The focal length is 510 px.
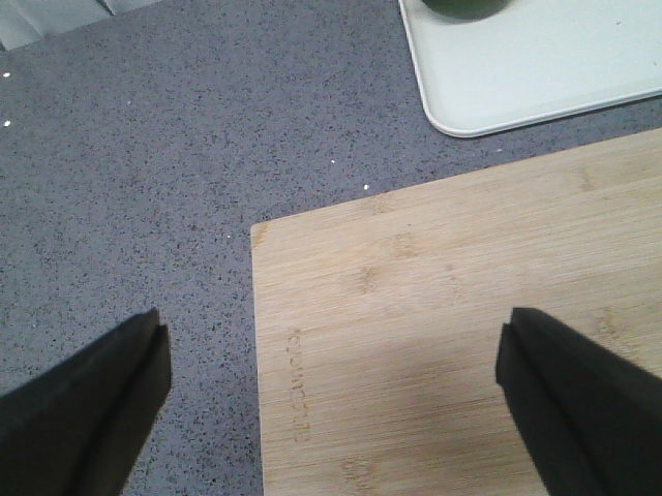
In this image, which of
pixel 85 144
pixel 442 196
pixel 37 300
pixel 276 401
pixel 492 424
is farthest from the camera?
pixel 85 144

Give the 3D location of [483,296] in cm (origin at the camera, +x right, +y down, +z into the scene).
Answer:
(9.4, 4.4, 31.5)

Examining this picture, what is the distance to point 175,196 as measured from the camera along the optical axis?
0.430m

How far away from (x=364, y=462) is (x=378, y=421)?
23mm

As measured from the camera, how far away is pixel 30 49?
1.896ft

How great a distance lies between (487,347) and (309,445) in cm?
11.9

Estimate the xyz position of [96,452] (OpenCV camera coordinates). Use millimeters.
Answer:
(-37, 36, 81)

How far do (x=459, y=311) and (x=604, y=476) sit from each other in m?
0.241

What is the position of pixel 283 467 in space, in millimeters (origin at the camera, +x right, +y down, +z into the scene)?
(-28, 140, 295)

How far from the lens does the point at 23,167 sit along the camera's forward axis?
490 mm

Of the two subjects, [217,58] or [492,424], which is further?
[217,58]

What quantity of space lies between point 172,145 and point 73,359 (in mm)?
400

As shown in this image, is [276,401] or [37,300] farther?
[37,300]

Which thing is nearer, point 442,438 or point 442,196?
point 442,438

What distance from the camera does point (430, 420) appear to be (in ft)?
0.948

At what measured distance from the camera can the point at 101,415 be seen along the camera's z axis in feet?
0.269

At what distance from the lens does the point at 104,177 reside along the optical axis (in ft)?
1.507

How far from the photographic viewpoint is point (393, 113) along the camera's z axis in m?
0.416

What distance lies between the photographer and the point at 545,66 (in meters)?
0.399

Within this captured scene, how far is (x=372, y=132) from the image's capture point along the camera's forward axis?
16.22 inches

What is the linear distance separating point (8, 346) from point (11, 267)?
0.238 ft

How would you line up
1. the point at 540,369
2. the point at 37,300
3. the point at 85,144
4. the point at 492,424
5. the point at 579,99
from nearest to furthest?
the point at 540,369 → the point at 492,424 → the point at 579,99 → the point at 37,300 → the point at 85,144

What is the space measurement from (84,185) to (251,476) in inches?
11.69
